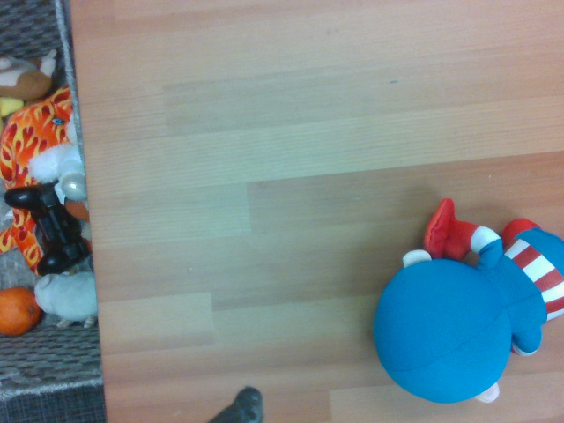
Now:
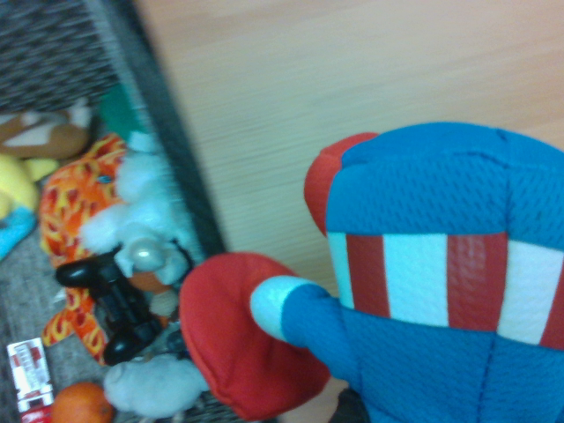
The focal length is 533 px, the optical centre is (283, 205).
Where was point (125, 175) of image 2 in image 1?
[74, 121]
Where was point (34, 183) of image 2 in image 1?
[2, 118]
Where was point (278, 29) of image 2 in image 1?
[143, 35]
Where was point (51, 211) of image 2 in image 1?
[8, 142]
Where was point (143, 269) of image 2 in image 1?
[72, 198]
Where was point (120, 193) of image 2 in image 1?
[68, 134]
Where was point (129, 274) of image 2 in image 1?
[63, 202]
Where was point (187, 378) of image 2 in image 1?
hidden
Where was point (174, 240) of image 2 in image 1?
hidden
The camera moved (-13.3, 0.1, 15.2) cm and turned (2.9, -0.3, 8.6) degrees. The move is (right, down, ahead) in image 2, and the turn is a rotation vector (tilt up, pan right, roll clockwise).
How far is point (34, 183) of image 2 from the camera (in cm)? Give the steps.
In image 1: (2, 118)
Lens distortion: small
With the camera's turn undone = (2, 118) rotated by (-2.9, 0.3, -8.6) degrees = (-1, 188)
Disparity in x = -1 - 34 = -35 px
Pixels from centre = -1 - 283 = -284 px
Depth = (focal length * move right - pixels from centre * move ahead) / disparity = (533 * (-13.3) - (-284) * 15.2) / (-35) = (-7088.9 - (-4316.8)) / (-35) = -2772.1 / (-35) = 79.2 cm
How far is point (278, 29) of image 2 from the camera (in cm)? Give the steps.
In image 1: (143, 35)
Lens distortion: small
With the camera's turn undone = (143, 35) rotated by (-2.9, 0.3, -8.6) degrees = (126, 87)
Disparity in x = 126 - 278 = -152 px
Pixels from centre = 126 - 283 = -157 px
Depth = (focal length * move right - pixels from centre * move ahead) / disparity = (533 * (-13.3) - (-157) * 15.2) / (-152) = (-7088.9 - (-2386.4)) / (-152) = -4702.5 / (-152) = 30.9 cm
